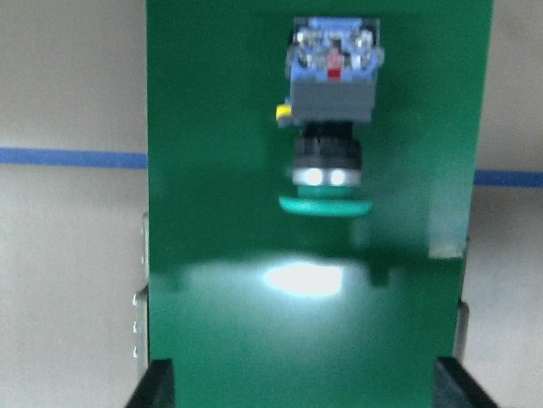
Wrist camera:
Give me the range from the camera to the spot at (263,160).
7.6 inches
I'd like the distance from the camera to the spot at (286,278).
7.9 inches
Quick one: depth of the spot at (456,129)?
7.4 inches
